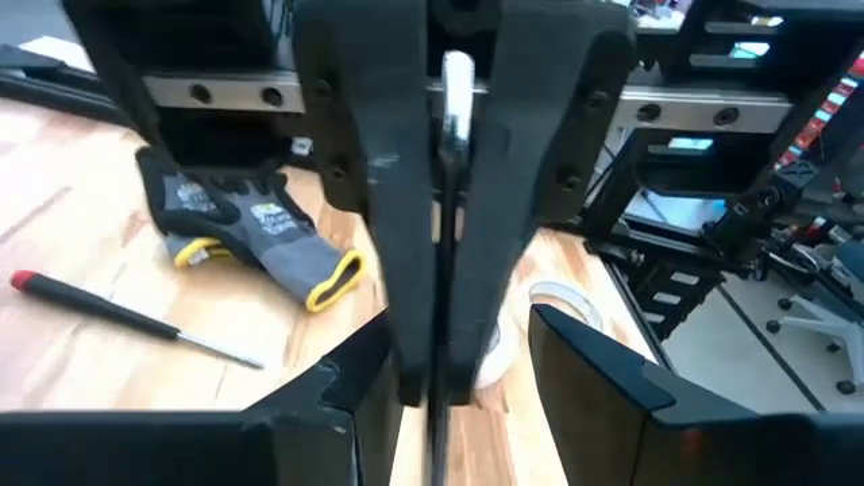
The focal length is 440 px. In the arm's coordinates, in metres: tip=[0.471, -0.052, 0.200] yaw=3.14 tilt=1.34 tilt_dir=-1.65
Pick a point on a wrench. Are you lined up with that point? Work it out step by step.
Wrench: pixel (456, 101)
Where the gripper would land if lowered straight down: (476, 323)
Error right in the picture ~ -0.020 m
Error up in the picture ~ 0.007 m
Picture right, in the arm's axes = (cos(yaw), sin(yaw)) = (cos(3.14), sin(3.14)) = (-1.000, 0.002)
Picture up, in the arm's axes = (-sin(yaw), cos(yaw)) = (-0.002, -1.000)
Move = error right * picture right + error up * picture up = -0.020 * (-1.000, 0.002) + 0.007 * (-0.002, -1.000) = (0.020, -0.007) m
Goal = tip + move = (0.471, -0.052) + (0.020, -0.007) = (0.491, -0.059) m
Distance to move = sqrt(0.020**2 + (-0.007)**2) = 0.021 m
Lined up (within 0.02 m)? 0.021 >= 0.02, so no
